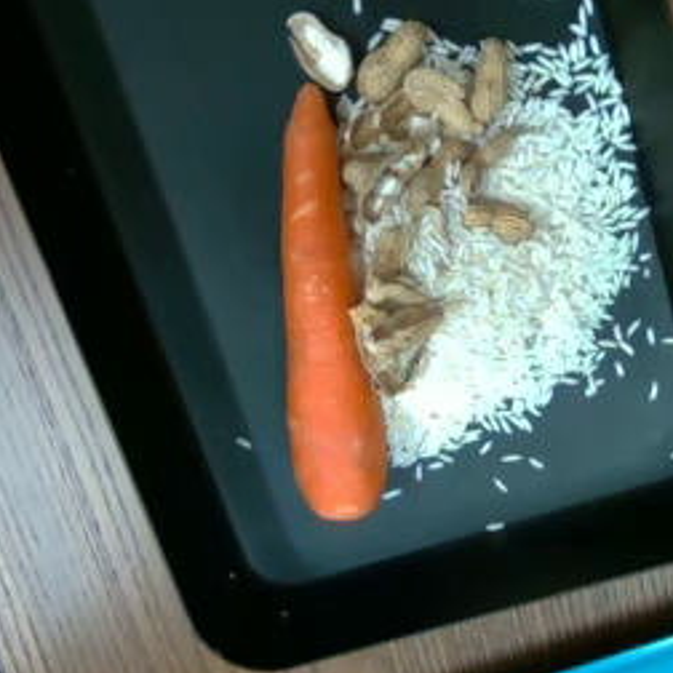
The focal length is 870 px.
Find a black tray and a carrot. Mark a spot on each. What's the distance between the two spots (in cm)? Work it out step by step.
Black tray: at (116, 9), depth ≈ 26.7 cm
Carrot: at (335, 420), depth ≈ 26.8 cm
Gap across the image ≈ 14.4 cm
Depth gap = 26.8 − 26.7 = 0.1 cm
Total distance = √(gap across the image² + depth gap²) = √(14.4² + 0.1²) = 14.4 cm
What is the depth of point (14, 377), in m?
0.30
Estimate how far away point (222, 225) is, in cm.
28.2
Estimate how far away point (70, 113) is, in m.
0.27
